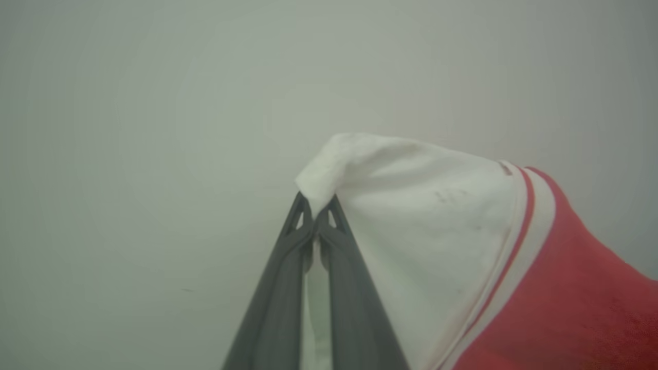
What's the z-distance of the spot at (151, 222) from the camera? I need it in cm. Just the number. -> 25.7
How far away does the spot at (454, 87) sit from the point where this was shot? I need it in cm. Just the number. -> 24.0
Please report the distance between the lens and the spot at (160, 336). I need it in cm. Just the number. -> 29.2
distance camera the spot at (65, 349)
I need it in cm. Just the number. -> 29.1
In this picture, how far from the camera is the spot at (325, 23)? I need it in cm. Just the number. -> 21.5
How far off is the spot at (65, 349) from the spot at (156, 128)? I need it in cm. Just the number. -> 31.5
